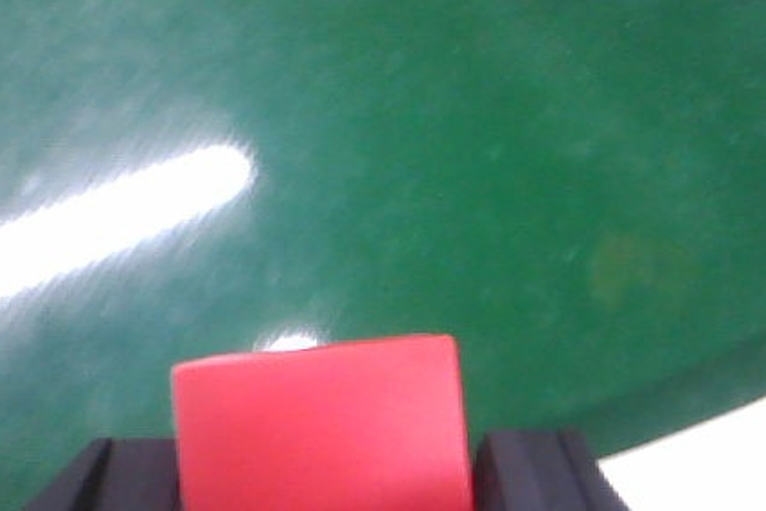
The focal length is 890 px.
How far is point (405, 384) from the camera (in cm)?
10.7
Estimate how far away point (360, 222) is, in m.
0.417
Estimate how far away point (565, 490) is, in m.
0.097
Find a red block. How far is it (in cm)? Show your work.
Location: (326, 472)
Endpoints: (185, 507), (469, 477)
Apparent size = √((469 - 185)² + (507 - 477)²) = 286 px
True size ≈ 3.4 cm
Depth = focal length · true size / apparent size = 890 · 3.4 / 286 = 10.6 cm
